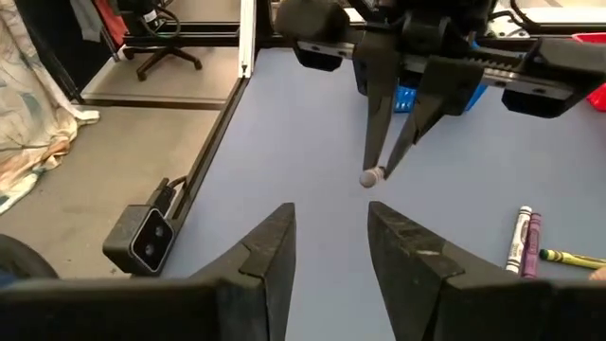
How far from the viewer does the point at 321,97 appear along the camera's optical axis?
18.15 inches

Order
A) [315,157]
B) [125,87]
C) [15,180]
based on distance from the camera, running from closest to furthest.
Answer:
1. [315,157]
2. [15,180]
3. [125,87]

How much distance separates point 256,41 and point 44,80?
5.510 ft

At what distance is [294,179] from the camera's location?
35.0cm

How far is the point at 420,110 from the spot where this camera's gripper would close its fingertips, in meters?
0.108

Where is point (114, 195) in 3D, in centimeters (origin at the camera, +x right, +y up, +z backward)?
(-86.1, -12.0, -141.0)

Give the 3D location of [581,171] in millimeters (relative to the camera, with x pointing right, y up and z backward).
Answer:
(304, -3, -334)

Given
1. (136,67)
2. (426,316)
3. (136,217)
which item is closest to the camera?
(426,316)

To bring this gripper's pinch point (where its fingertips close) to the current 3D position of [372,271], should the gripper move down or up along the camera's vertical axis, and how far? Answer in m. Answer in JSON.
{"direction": "down", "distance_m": 0.071}

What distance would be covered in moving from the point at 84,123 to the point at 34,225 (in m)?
0.712

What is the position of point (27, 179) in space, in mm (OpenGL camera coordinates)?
(-1321, -49, -1480)

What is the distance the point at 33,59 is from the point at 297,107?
1802 mm

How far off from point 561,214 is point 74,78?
2.385 meters

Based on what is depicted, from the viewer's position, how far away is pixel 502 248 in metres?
0.278

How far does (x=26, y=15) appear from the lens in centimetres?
158.3

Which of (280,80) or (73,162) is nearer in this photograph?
(280,80)

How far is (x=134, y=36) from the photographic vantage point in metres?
0.586

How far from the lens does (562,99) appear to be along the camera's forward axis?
185 mm

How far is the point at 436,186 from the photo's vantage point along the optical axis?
0.332 metres

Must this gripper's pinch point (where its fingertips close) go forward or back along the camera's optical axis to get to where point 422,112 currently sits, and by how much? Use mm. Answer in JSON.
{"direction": "forward", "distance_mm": 72}

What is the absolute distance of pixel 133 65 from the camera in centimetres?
225.9

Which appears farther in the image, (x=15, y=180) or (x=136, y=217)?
(x=15, y=180)

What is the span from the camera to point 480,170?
34.3 centimetres

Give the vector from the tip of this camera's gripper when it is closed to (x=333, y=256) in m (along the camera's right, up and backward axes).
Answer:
(0.018, -0.061, -0.174)

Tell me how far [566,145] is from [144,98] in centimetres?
210.2

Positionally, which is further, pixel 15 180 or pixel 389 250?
pixel 15 180

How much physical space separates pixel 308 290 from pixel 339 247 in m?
0.049
